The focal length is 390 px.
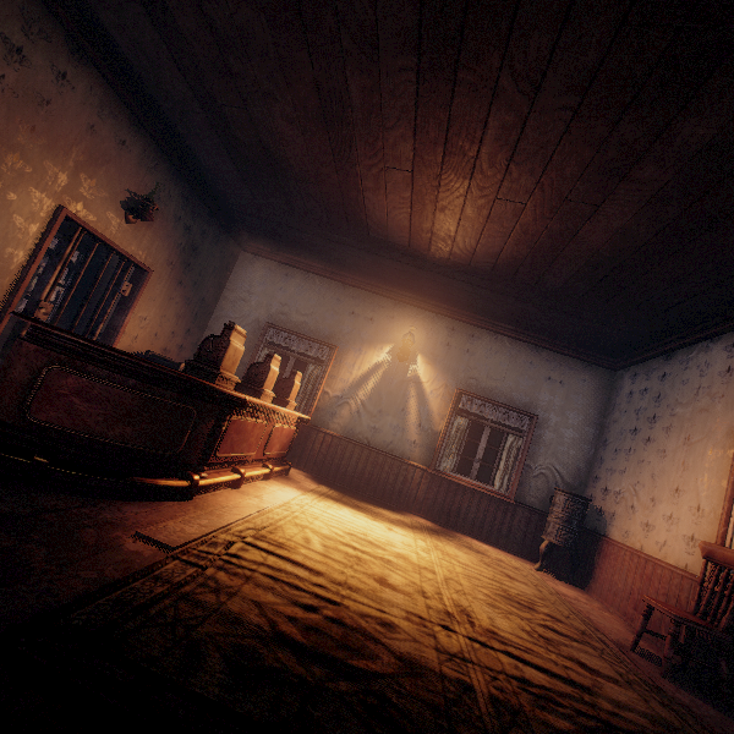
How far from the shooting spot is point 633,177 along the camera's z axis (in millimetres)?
3435

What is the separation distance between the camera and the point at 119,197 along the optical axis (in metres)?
5.22

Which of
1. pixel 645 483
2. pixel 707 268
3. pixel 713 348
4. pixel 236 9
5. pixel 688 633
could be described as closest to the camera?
pixel 236 9

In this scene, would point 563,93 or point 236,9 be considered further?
point 236,9

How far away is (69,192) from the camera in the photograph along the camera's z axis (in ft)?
15.0

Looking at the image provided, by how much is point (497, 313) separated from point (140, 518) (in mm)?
6362

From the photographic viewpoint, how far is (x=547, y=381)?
735 centimetres

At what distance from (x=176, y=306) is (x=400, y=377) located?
426cm

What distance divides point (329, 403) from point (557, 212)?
4991 mm

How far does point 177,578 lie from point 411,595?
1.71 m

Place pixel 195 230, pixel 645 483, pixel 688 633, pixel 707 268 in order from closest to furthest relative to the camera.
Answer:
pixel 688 633, pixel 707 268, pixel 645 483, pixel 195 230

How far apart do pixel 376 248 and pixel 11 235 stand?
456 centimetres

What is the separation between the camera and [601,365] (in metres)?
7.24

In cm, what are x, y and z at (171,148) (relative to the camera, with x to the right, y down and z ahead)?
(-278, -311, 568)

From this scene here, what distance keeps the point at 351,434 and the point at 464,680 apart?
554 cm

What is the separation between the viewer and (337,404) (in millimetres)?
7584

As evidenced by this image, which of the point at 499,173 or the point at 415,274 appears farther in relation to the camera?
the point at 415,274

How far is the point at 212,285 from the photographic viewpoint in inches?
308

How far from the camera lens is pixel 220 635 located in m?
1.65

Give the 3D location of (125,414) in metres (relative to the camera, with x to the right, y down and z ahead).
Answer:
(-1.77, 0.35, 2.91)

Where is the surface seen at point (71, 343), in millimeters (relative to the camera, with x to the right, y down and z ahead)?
(-2089, -166, 2815)

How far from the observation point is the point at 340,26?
3122mm

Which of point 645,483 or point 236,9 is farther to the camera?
point 645,483
